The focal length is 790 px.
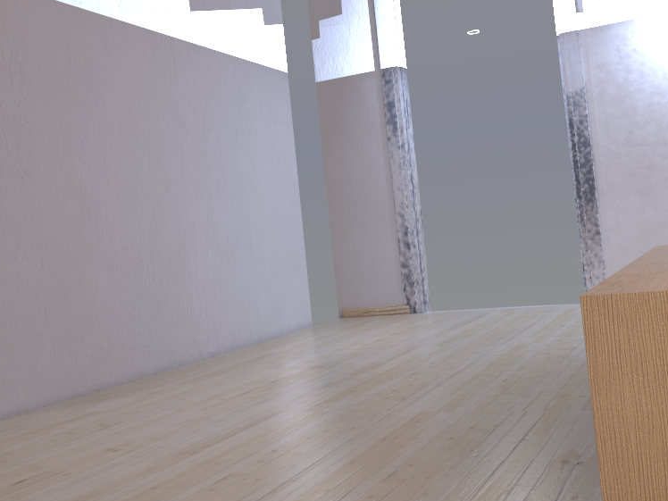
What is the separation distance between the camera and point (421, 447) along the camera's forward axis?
5.05 feet

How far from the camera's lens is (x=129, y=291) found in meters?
2.84

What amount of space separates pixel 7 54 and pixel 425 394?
5.33 feet

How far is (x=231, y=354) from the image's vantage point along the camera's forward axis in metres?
3.29

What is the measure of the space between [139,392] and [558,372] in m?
1.29

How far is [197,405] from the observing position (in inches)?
87.3

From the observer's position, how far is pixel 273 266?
3763 mm

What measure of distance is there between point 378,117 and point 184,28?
4.24ft

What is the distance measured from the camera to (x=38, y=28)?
2.55m

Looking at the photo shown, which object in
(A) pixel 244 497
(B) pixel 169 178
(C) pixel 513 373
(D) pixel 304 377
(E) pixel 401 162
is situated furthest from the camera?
(E) pixel 401 162

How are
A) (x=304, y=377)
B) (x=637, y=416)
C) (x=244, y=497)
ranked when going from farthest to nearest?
(x=304, y=377) > (x=244, y=497) > (x=637, y=416)

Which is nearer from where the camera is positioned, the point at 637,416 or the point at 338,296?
the point at 637,416

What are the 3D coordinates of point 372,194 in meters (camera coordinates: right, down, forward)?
(0.21, -0.30, 4.25)

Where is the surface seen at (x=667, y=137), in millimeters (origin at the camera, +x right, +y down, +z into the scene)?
(1529, -520, 3593)

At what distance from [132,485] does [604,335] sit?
91cm

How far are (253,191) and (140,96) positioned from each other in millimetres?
820

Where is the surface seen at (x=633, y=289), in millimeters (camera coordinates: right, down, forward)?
(400, 52, 1057)

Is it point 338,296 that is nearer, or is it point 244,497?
point 244,497

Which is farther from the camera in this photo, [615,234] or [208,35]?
[615,234]

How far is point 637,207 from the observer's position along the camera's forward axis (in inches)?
144

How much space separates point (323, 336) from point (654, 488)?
261 centimetres

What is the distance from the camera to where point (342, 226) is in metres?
4.33

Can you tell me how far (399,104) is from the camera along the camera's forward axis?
4148 mm
